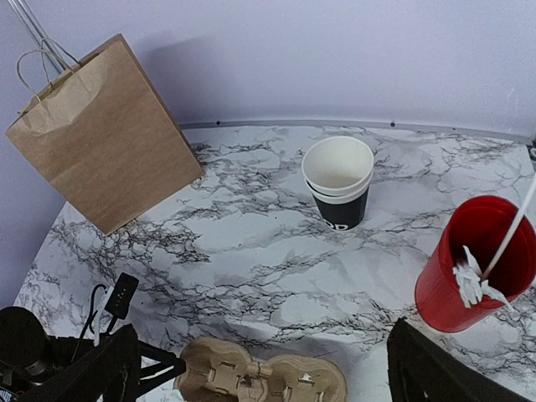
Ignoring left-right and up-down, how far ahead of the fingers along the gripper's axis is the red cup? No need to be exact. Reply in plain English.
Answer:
15 cm forward.
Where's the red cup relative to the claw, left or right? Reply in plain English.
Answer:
Should be right.
